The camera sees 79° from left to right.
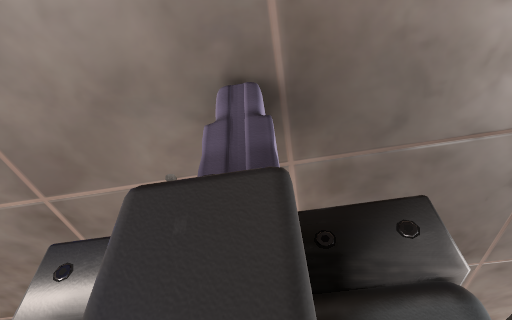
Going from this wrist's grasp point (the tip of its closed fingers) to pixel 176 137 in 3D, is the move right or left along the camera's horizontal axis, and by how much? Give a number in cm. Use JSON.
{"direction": "left", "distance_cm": 3.7}

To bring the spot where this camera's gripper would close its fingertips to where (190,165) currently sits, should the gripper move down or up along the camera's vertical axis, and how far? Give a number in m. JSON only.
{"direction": "down", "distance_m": 0.029}

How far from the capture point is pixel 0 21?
128 mm

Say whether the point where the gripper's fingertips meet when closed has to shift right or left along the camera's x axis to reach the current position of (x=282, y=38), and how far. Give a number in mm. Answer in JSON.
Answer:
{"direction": "right", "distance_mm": 18}

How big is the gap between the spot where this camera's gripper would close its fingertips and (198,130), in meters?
0.030

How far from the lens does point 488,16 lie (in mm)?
135

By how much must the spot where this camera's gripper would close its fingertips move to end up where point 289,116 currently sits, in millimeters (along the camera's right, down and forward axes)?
(24, 3, 10)

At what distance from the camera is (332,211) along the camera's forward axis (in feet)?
0.242

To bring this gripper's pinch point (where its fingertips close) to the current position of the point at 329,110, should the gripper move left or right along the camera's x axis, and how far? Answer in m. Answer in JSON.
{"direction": "right", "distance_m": 0.045}

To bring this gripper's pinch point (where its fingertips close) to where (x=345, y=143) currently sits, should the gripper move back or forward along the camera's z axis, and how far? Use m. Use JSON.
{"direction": "forward", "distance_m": 0.024}

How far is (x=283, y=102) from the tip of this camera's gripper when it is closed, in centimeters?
2.1

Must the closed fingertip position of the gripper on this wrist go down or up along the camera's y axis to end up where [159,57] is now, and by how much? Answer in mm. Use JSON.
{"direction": "up", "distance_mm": 20}

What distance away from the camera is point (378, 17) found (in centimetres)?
13.3

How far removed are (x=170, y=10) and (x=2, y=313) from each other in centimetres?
35.8

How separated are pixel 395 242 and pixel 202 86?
115mm

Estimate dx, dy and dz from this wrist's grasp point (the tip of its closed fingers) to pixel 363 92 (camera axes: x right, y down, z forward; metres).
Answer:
(0.061, -0.008, 0.002)

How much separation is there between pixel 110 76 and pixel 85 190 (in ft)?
0.286

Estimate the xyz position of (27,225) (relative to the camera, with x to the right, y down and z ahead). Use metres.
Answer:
(-0.160, 0.046, 0.219)

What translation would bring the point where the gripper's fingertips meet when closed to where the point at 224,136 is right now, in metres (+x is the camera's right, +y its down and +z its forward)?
(-0.005, 0.017, -0.039)

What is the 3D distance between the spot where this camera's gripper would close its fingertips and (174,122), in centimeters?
3.8
